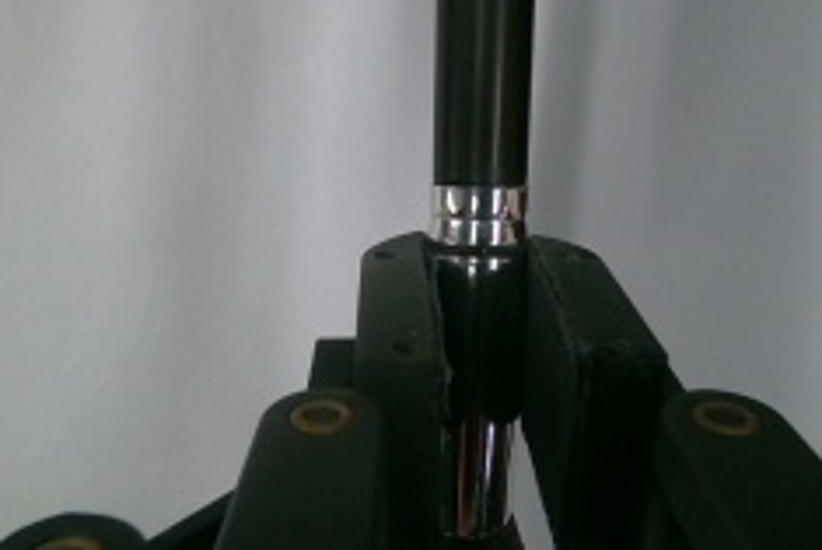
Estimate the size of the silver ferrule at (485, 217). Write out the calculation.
True span ≈ 1.0 cm
Edges: (431, 217), (522, 217)
Span in pixels = 522 - 431 = 91 px
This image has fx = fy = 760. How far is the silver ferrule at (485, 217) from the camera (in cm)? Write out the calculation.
Distance = focal length · true span / span in pixels = 760 · 1.0 / 91 = 8.4 cm
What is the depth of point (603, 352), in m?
0.072
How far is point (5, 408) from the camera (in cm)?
18.9
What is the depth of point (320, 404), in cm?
7.1
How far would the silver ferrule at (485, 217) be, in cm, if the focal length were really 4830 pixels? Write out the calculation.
Distance = focal length · true span / span in pixels = 4830 · 1.0 / 91 = 53.1 cm
